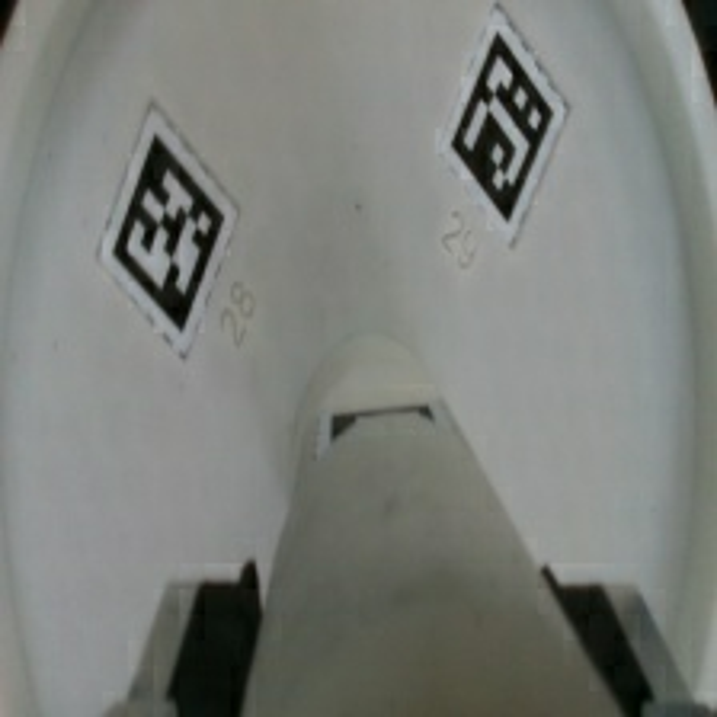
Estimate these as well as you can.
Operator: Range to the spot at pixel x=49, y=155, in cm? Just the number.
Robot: 12.7
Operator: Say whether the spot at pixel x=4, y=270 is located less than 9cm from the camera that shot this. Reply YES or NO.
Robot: NO
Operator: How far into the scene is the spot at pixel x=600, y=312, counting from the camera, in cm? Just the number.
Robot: 14.4
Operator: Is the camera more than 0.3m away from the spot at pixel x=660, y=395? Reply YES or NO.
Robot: NO
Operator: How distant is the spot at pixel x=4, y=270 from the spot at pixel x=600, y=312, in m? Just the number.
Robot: 0.157
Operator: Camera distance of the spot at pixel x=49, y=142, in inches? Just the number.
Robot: 5.0
